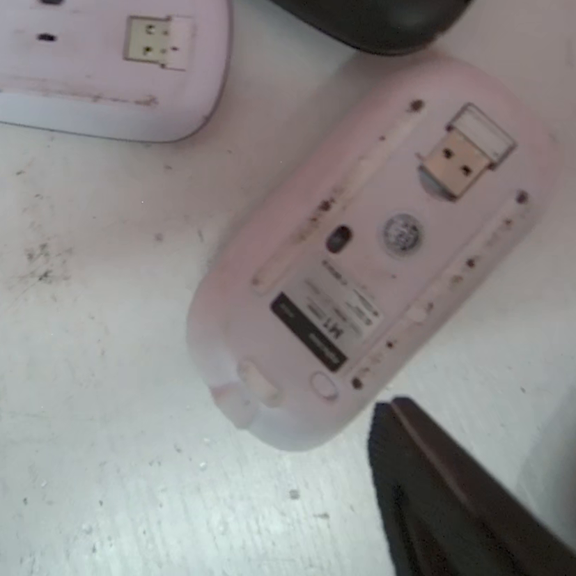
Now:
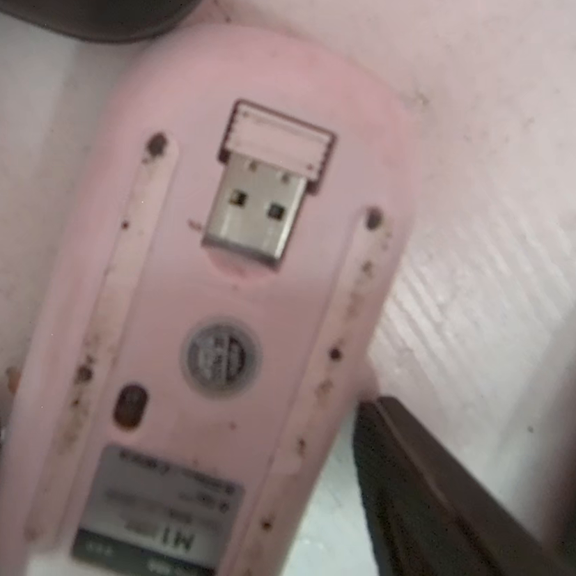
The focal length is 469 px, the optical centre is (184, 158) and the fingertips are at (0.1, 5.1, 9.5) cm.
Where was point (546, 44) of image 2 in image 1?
out of view
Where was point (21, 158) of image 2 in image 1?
[281, 111]
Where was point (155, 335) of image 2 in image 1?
[371, 205]
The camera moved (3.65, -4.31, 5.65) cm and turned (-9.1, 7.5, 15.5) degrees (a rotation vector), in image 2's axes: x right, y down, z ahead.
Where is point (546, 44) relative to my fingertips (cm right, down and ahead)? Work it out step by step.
Match in image 1: out of view, so can't triangulate
Depth by eye ≈ 8.6 cm
Right of the camera = (x - centre x) * depth / focal length = (546 - 184) * 8.6 / 469 = 6.6 cm
Down from the camera = (y - centre y) * depth / focal length = (44 - 158) * 8.6 / 469 = -2.1 cm
Offset = (right, down, depth) - fingertips = (6.6, -2.1, 8.6) - (0.1, 5.1, 9.5) = (6.5, -7.2, -0.9) cm
If I closed now, would that point be between the fingertips? no
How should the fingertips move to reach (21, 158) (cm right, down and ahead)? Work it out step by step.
Match in image 1: (281, 111)
Lens distortion: small
Corrected for the turn = (281, 111) rotated by (9.1, -7.5, -15.5) degrees = (195, 19)
Parallax in x = 195 - 21 = 174 px
Pixels from centre = 195 - 184 = 11 px
Depth = (focal length * move right - pixels from centre * move ahead) / parallax = (469 * 3.65 - 11 * 5.65) / 174 = (1711.85 - 62.15) / 174 = 1649.7 / 174 = 9.5 cm
Right of the camera = (x - centre x) * depth / focal length = (21 - 184) * 9.5 / 469 = -3.3 cm
Down from the camera = (y - centre y) * depth / focal length = (158 - 158) * 9.5 / 469 = 0.0 cm
Offset = (right, down, depth) - fingertips = (-3.3, 0.0, 9.5) - (0.1, 5.1, 9.5) = (-3.4, -5.1, 0.0) cm
If I closed now, would that point be between the fingertips? no
